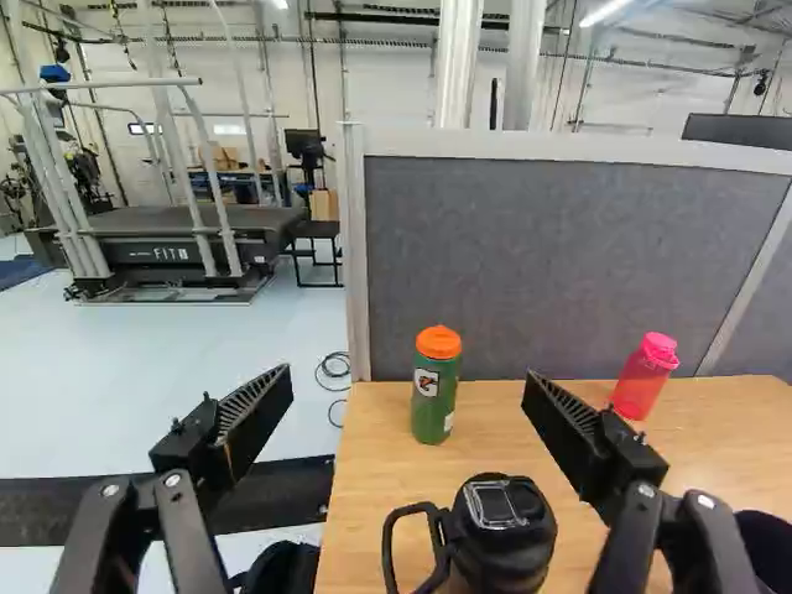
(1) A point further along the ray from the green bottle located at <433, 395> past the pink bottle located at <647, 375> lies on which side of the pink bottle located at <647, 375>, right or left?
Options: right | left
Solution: right
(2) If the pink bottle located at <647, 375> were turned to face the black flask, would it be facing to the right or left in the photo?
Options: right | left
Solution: left
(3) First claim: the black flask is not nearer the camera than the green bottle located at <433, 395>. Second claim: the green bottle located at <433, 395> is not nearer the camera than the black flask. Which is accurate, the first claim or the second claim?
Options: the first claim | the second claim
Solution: the second claim
